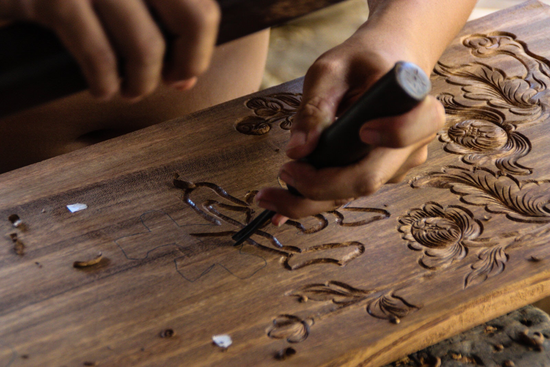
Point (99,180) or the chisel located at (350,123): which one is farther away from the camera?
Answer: Point (99,180)
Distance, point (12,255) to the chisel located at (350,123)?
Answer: Roughly 29.1 centimeters
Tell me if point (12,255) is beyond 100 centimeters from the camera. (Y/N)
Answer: N
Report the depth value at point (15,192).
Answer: Roughly 65.5 centimeters
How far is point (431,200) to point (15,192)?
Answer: Roughly 35.2 centimeters
